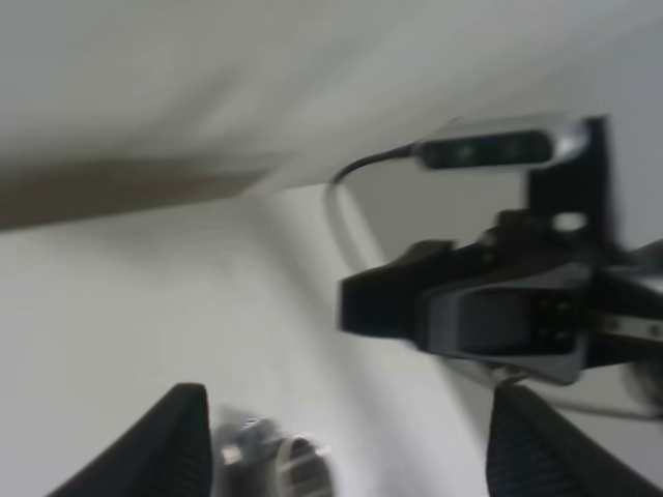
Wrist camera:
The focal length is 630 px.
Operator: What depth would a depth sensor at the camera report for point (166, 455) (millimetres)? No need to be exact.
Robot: I'd estimate 93 millimetres.
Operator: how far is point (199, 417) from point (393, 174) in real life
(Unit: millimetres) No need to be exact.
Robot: Around 786 millimetres.
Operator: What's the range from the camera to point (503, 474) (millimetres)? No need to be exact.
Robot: It's 113 millimetres away.
